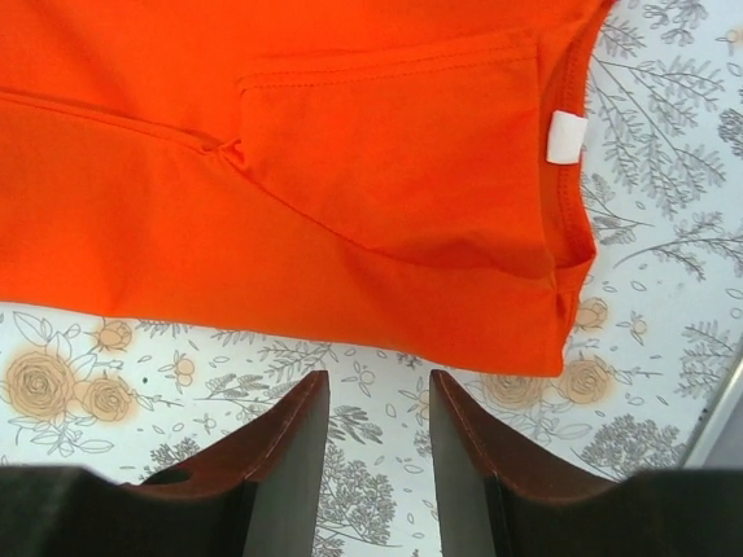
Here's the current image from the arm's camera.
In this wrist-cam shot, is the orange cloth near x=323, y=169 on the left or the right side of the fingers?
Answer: left
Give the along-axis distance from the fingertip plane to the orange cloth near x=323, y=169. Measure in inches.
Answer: 6.0 inches
